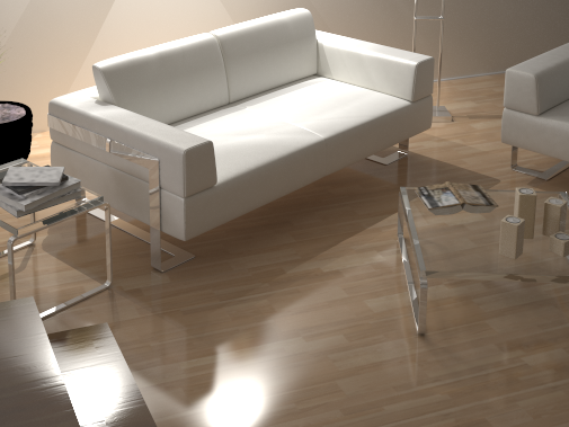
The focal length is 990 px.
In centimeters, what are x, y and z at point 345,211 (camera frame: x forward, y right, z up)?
(474, 28, 2)

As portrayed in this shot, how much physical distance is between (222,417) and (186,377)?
24 cm

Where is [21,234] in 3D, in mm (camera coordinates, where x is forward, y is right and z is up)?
(3614, -952, -81)

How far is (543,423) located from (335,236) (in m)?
1.37

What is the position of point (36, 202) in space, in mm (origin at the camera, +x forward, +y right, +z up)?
(3700, -925, 36)

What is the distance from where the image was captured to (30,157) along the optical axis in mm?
5227

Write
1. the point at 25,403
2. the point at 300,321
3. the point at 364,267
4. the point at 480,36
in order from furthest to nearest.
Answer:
the point at 480,36
the point at 364,267
the point at 300,321
the point at 25,403

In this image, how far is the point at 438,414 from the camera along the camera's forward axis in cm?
342

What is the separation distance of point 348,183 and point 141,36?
1.51 m

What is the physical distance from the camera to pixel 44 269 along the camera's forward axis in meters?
4.16

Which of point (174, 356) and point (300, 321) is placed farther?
point (300, 321)

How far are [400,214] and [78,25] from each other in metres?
2.15

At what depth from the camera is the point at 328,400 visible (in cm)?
346

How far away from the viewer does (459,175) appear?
16.9ft

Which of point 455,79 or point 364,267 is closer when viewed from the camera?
point 364,267

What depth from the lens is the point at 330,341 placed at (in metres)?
3.76

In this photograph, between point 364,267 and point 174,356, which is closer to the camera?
point 174,356

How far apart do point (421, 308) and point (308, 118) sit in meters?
1.27

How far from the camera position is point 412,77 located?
496 centimetres

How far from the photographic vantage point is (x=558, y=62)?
16.3ft

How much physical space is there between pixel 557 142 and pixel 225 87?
1.59 m

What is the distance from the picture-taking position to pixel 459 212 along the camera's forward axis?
4.17 m

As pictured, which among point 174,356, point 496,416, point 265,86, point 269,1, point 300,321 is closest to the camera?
point 496,416
